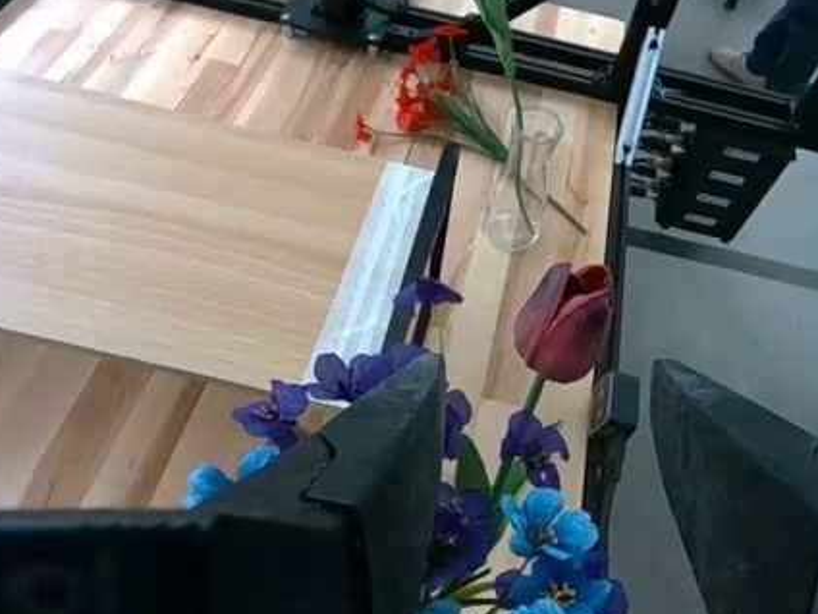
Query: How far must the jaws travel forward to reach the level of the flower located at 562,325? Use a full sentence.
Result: The axial distance from the jaws to the flower located at 562,325 is 0.111 m.
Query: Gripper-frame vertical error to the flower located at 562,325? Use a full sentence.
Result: The up/down move of the end effector in its own frame that lines it up with the flower located at 562,325 is 0.037 m down.
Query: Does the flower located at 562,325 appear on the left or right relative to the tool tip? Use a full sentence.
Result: Measured against the claw, the flower located at 562,325 lies right.
